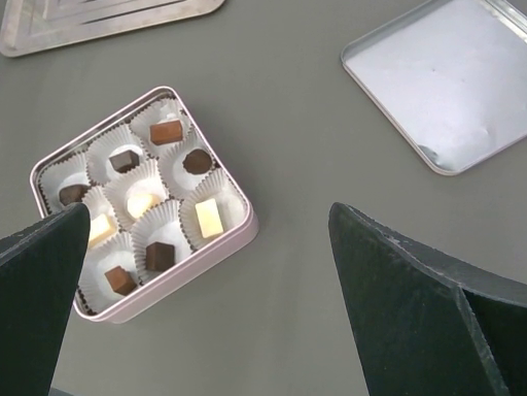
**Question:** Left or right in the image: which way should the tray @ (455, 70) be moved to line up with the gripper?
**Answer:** Left.

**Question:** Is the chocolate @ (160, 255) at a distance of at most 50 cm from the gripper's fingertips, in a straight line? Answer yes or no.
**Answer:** Yes.

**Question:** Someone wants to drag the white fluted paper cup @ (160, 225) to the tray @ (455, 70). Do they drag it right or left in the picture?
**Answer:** Right.

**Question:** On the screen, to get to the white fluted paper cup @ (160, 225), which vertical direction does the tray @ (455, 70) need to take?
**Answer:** Down.

